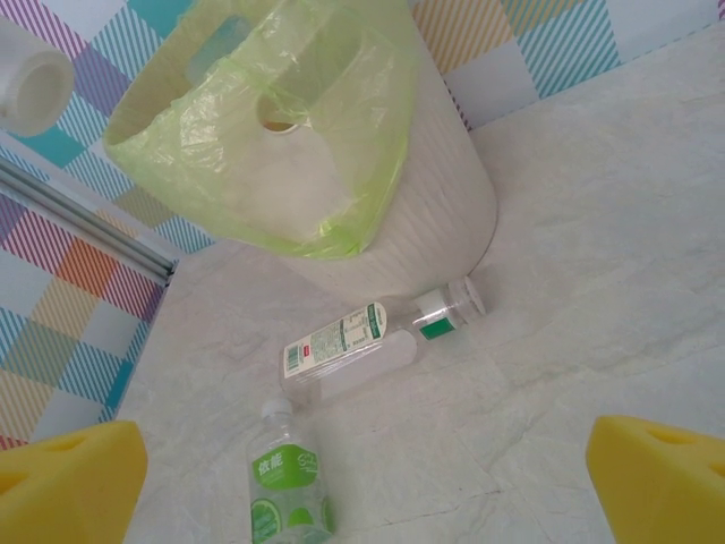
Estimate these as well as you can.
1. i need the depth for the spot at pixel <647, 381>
31.0 cm
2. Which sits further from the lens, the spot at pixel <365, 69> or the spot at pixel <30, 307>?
The spot at pixel <30, 307>
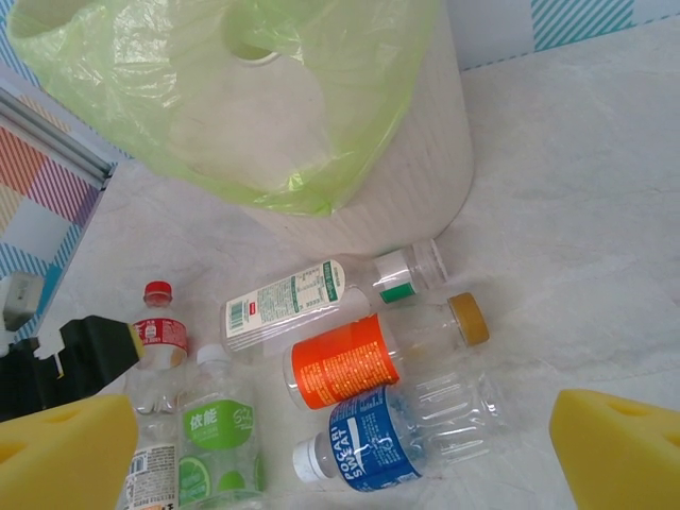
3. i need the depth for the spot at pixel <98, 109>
20.5 cm
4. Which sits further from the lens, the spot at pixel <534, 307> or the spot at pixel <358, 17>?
The spot at pixel <534, 307>
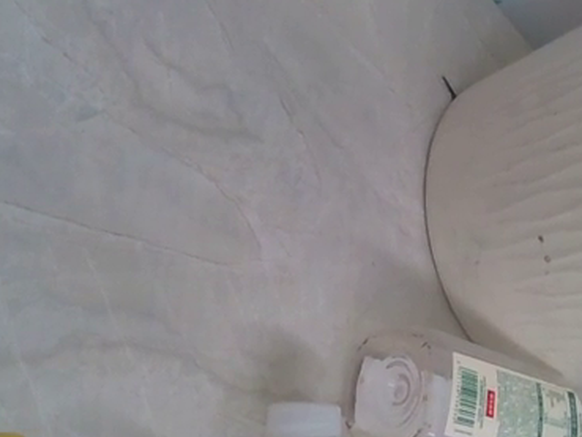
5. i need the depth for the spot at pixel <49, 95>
26.4 cm
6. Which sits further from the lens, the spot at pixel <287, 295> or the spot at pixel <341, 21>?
The spot at pixel <341, 21>
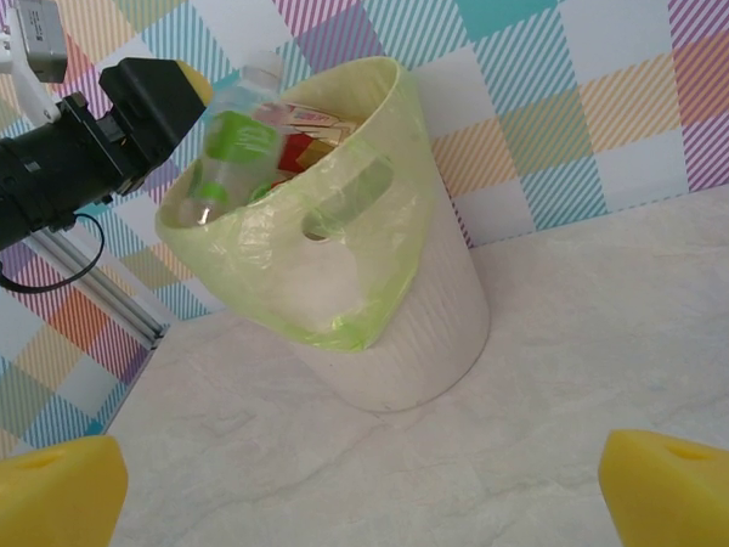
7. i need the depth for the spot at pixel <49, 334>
81.8 cm
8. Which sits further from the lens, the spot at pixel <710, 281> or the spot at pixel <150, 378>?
The spot at pixel <150, 378>
